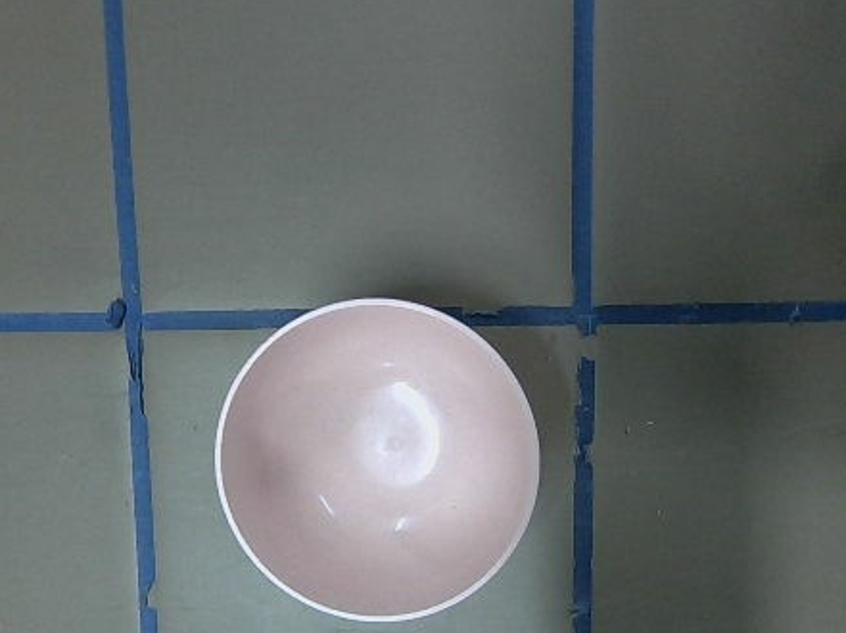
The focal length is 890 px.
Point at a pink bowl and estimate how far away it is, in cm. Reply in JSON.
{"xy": [376, 432], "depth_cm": 46.6}
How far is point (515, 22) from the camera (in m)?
0.44
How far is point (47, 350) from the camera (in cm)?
48.1
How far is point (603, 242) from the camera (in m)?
0.45
